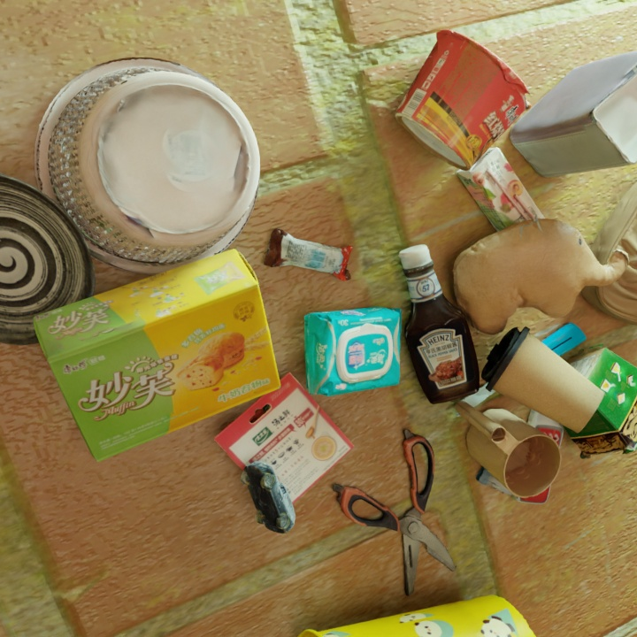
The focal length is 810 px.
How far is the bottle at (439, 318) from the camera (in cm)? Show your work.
Opposite edges: (419, 244), (452, 401)
Real size across the view ≈ 19.7 cm
Apparent size = sqrt((452 - 419)^2 + (401 - 244)^2) = 160 px
Depth = focal length * real size / apparent size = 810 * 19.7 / 160 = 99.7 cm
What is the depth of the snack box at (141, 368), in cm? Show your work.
Opposite edges: (60, 390), (267, 316)
Real size across the view ≈ 22.6 cm
Apparent size = sqrt((267 - 60)^2 + (390 - 316)^2) = 220 px
Depth = focal length * real size / apparent size = 810 * 22.6 / 220 = 83.2 cm
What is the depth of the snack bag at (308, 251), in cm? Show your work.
Opposite edges: (267, 246), (348, 261)
Real size across the view ≈ 9.5 cm
Apparent size = sqrt((348 - 267)^2 + (261 - 246)^2) = 82 px
Depth = focal length * real size / apparent size = 810 * 9.5 / 82 = 93.8 cm
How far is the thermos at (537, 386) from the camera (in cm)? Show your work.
Opposite edges: (495, 346), (588, 422)
Real size across the view ≈ 14.8 cm
Apparent size = sqrt((588 - 495)^2 + (422 - 346)^2) = 120 px
Depth = focal length * real size / apparent size = 810 * 14.8 / 120 = 99.9 cm
